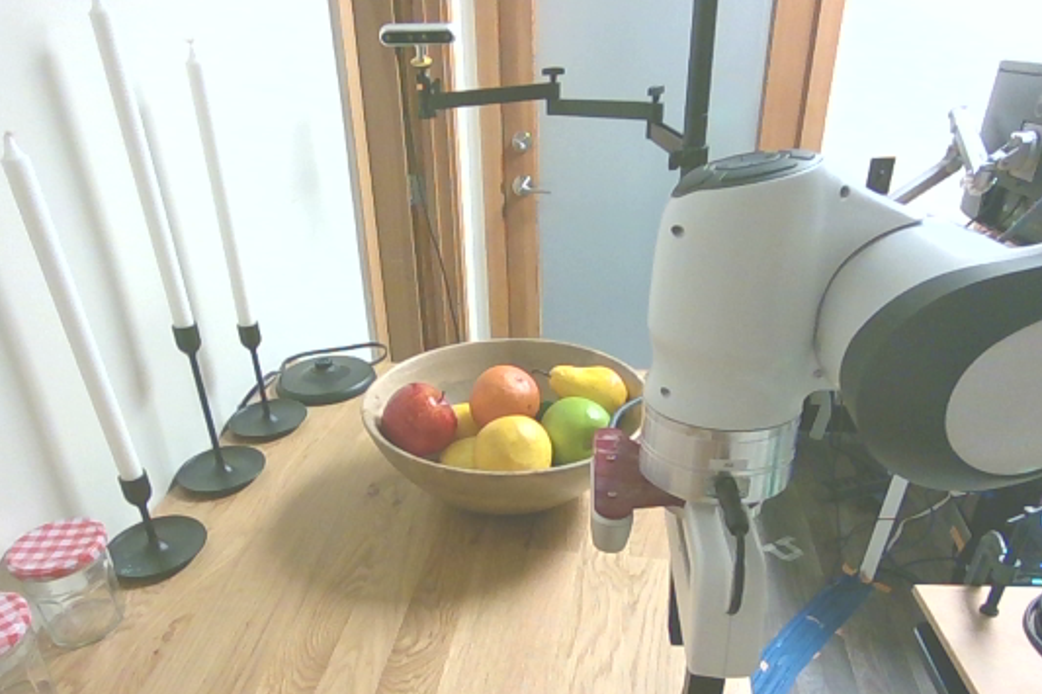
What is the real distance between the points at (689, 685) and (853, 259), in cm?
25.9
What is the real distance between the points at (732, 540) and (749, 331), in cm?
10.3
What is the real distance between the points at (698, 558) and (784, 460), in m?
0.078
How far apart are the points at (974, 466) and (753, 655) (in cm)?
14.3
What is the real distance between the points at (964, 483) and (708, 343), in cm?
12.6
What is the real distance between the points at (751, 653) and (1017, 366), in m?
0.184
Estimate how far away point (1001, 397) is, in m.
0.290
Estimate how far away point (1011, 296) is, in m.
0.287
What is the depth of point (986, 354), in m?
0.288
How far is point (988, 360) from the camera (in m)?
0.288
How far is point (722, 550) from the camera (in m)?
0.389
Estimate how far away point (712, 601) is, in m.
0.387
